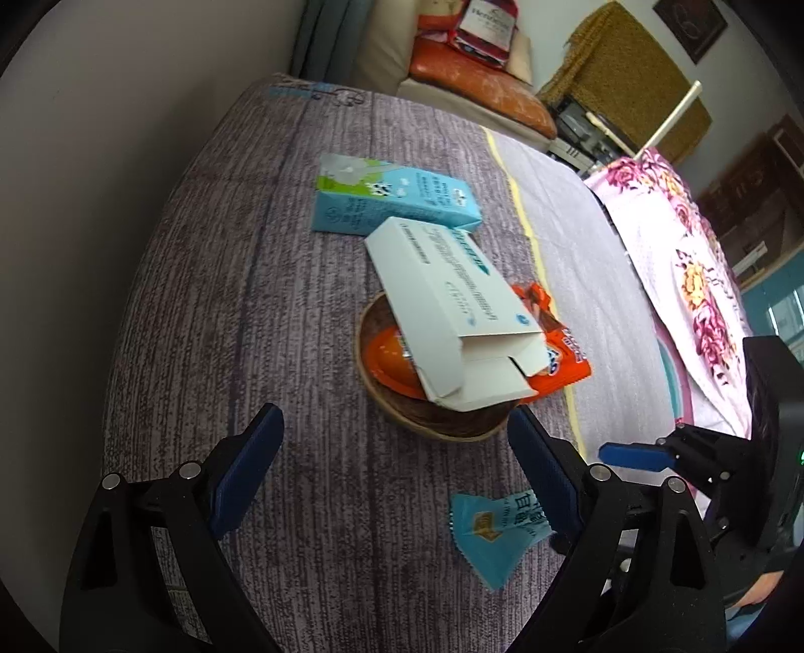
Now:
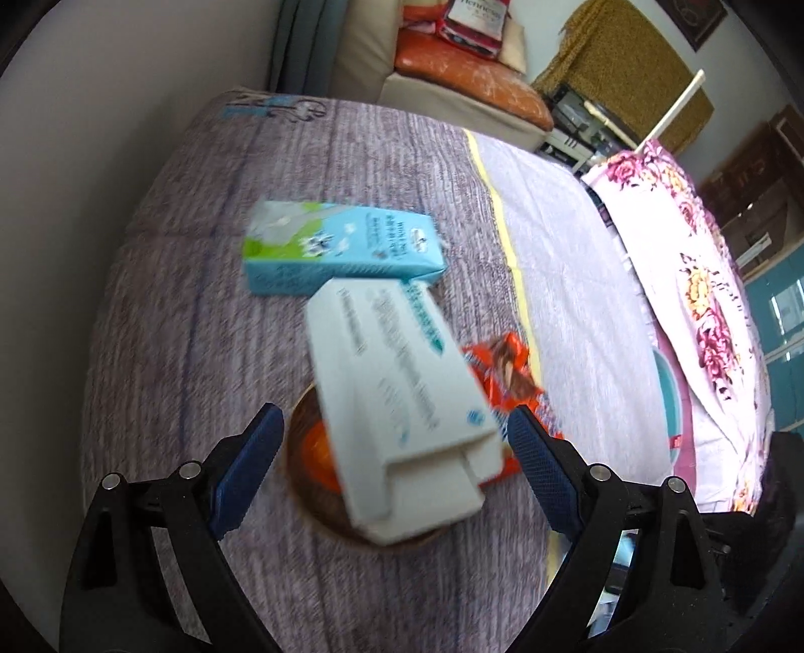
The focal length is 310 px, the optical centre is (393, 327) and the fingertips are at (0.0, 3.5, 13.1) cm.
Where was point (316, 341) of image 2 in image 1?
[381, 260]
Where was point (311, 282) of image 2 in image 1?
[372, 220]
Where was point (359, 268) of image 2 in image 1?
[415, 211]
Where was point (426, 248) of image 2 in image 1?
[466, 204]
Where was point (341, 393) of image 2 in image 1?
[411, 290]
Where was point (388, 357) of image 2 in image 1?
[448, 268]
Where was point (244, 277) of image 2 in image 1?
[306, 216]
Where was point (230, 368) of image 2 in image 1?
[292, 289]
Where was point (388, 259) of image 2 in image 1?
[438, 206]
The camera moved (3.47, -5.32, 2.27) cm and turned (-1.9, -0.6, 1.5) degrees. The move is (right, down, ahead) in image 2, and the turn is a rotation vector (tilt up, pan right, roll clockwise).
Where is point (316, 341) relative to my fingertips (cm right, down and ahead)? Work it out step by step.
In image 1: (381, 260)
Lens distortion: small
Corrected for the turn = (381, 260) rotated by (1.9, 0.6, -1.5) degrees = (382, 249)
Disparity in y = 249 − 341 = -92 px
Pixels from centre = 249 − 327 = -78 px
Depth = (focal length × move down − pixels from centre × move ahead) ÷ disparity = (310 × (-5.32) − (-78) × 2.27) ÷ (-92) = (-1649.2 − (-177.06)) ÷ (-92) = -1472.14 ÷ (-92) = 16.0 cm
Right of the camera = (x − centre x) × depth ÷ focal length = (316 − 393) × 16.0 ÷ 310 = -4.0 cm
Down from the camera = (y − centre y) × depth ÷ focal length = (341 − 327) × 16.0 ÷ 310 = 0.7 cm
From the fingertips = (right, down, depth) − fingertips = (-4.0, 0.7, 16.0) − (0.0, 3.5, 13.1) = (-4.0, -2.8, 2.9) cm
Between the fingers? no
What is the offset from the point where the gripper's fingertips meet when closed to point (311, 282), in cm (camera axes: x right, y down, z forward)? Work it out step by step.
In image 1: (372, 220)
Lens distortion: small
Corrected for the turn = (372, 220) rotated by (1.9, 0.6, -1.5) degrees = (372, 209)
Disparity in y = 209 − 282 = -73 px
Pixels from centre = 209 − 327 = -118 px
Depth = (focal length × move down − pixels from centre × move ahead) ÷ disparity = (310 × (-5.32) − (-118) × 2.27) ÷ (-73) = (-1649.2 − (-267.86)) ÷ (-73) = -1381.34 ÷ (-73) = 18.9 cm
Right of the camera = (x − centre x) × depth ÷ focal length = (311 − 393) × 18.9 ÷ 310 = -5.0 cm
Down from the camera = (y − centre y) × depth ÷ focal length = (282 − 327) × 18.9 ÷ 310 = -2.7 cm
From the fingertips = (right, down, depth) − fingertips = (-5.0, -2.7, 18.9) − (0.0, 3.5, 13.1) = (-5.0, -6.2, 5.8) cm
Between the fingers? no
